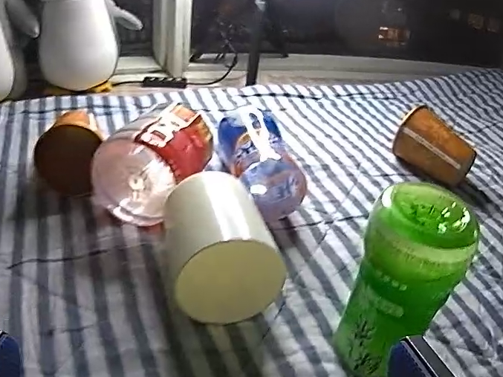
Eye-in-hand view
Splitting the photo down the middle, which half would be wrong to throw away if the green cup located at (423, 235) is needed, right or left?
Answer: Right
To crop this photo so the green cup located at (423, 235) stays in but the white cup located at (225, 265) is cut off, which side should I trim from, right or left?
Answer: Left
